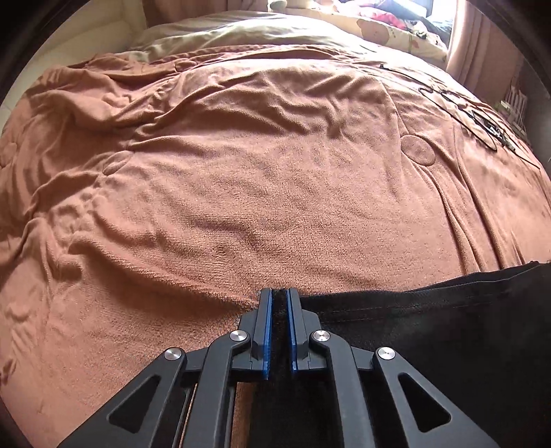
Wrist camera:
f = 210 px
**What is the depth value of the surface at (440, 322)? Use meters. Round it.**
Looks like 0.09 meters.

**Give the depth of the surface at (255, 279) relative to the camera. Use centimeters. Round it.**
Somewhere near 13 centimeters.

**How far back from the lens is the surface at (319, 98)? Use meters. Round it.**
Roughly 0.23 meters from the viewpoint.

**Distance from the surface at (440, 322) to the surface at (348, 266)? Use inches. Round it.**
About 3 inches apart.

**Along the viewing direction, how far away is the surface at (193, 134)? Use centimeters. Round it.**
21 centimeters from the camera.

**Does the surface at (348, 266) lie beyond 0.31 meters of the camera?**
No

